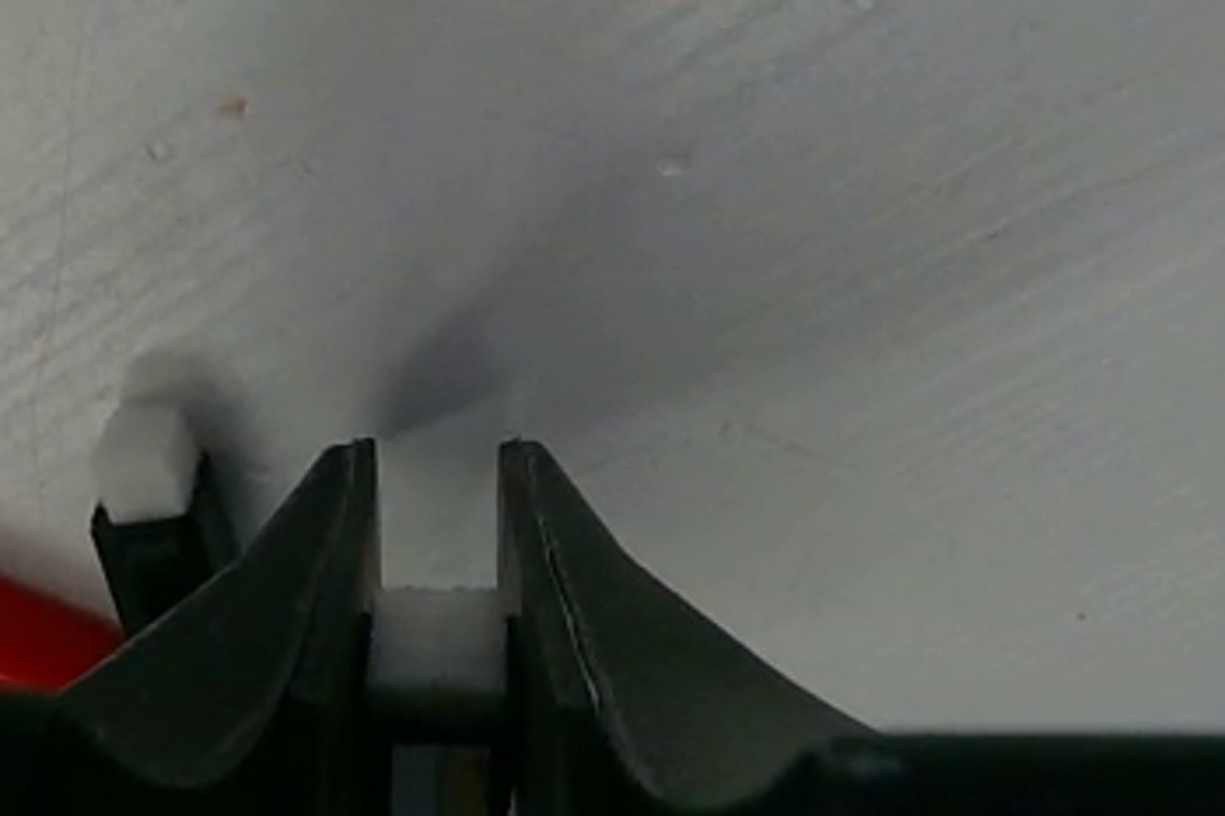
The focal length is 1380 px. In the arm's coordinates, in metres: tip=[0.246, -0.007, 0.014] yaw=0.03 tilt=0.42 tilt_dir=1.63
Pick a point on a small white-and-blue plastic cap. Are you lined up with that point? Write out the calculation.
Small white-and-blue plastic cap: pixel (432, 646)
Spot straight below the gripper: (438, 418)
Error right in the picture: about 0.000 m
Error up in the picture: about 0.000 m
Picture right, in the arm's axes = (cos(yaw), sin(yaw)) = (cos(0.03), sin(0.03)) = (1.000, 0.030)
Picture up, in the arm's axes = (-sin(yaw), cos(yaw)) = (-0.030, 1.000)
Move = error right * picture right + error up * picture up = 0.000 * (1.000, 0.030) + 0.000 * (-0.030, 1.000) = (0.000, 0.000) m
Goal = tip + move = (0.246, -0.007) + (0.000, 0.000) = (0.246, -0.007) m
Distance to move = sqrt(0.000^2 + 0.000^2) = 0.000 m
Lined up (within 0.02 m)? 0.000 < 0.02, so yes
